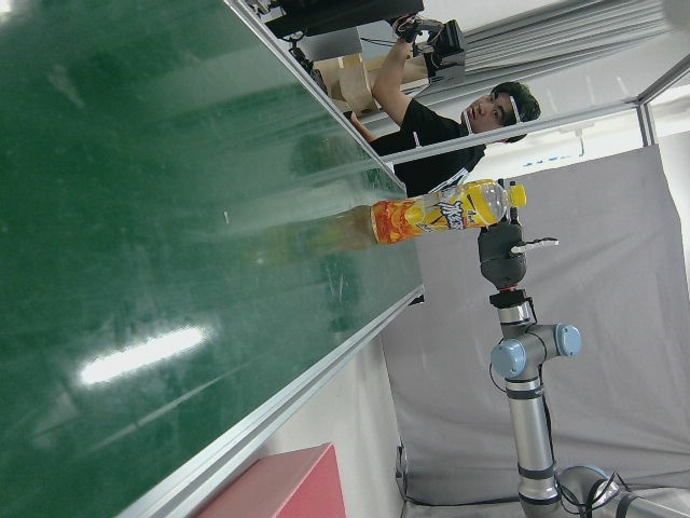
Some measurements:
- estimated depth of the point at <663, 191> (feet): 4.9
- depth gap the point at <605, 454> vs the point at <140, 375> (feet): 4.3
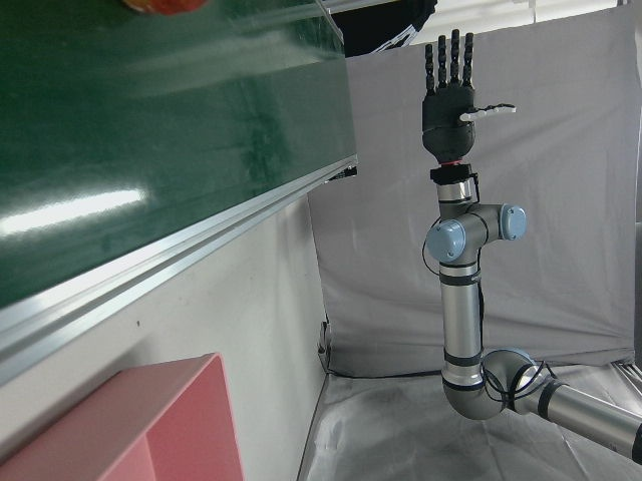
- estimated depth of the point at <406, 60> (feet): 4.5
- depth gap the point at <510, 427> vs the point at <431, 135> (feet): 0.5
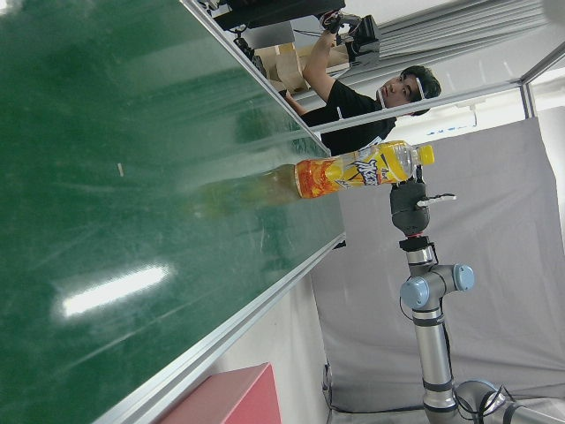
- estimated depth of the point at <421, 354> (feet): 3.8
